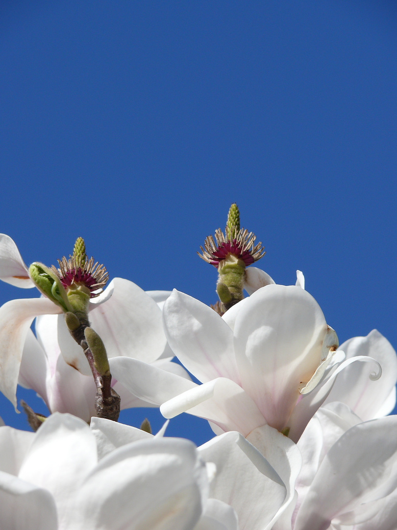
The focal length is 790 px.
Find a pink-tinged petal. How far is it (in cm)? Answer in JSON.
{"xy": [279, 348], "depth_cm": 30.6}
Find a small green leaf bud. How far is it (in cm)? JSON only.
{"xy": [97, 351], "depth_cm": 30.9}
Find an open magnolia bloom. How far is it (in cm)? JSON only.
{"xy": [244, 361], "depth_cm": 31.1}
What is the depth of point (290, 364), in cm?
31.2
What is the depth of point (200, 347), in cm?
31.3
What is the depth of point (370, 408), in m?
0.377
